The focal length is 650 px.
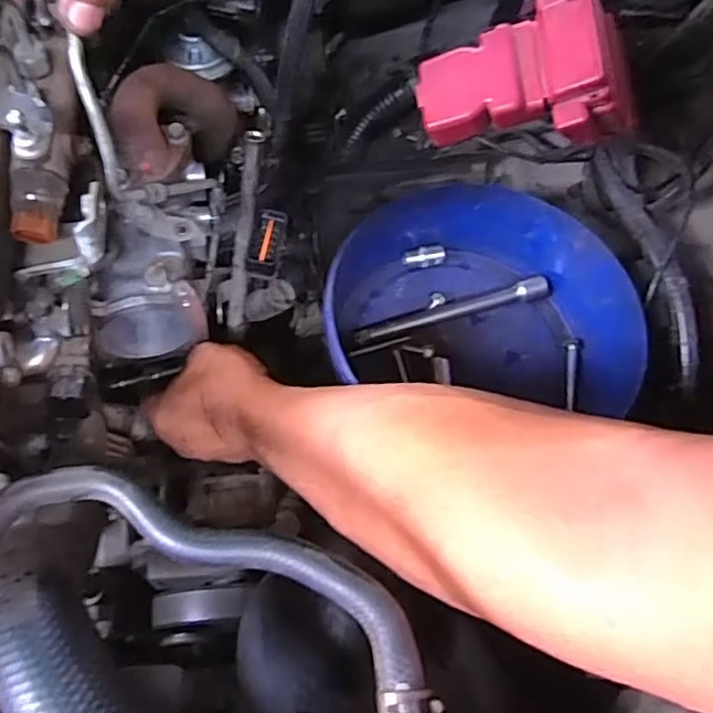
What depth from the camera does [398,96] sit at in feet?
1.79

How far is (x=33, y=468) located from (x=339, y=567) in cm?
25.9

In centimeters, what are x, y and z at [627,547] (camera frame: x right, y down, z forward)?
(8.5, 6.2, 23.3)

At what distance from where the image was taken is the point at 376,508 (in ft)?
1.02

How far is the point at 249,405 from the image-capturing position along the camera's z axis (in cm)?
39.7

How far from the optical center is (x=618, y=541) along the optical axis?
0.775ft

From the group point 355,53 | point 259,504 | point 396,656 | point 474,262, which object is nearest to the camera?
point 396,656

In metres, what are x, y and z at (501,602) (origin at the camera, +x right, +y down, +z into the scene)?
(0.051, 0.090, 0.257)

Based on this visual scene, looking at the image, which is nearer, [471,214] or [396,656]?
[396,656]

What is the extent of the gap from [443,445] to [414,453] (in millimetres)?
13

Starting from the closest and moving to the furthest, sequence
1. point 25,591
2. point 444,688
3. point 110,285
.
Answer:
point 25,591 < point 444,688 < point 110,285

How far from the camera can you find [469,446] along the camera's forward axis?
29.2 centimetres

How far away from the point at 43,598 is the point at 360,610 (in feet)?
0.43

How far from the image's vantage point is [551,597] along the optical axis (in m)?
0.24

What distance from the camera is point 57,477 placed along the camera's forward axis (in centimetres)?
26.6

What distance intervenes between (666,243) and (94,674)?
1.347ft

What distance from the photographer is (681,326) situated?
43.9 centimetres

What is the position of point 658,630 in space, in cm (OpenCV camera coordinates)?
(9.0, 8.4, 22.3)

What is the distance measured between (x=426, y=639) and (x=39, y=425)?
0.26m

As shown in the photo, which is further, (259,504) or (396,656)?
(259,504)

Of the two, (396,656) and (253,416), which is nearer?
(396,656)

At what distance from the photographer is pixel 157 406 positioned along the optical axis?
1.449 feet

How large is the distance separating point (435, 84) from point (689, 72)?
21.1cm
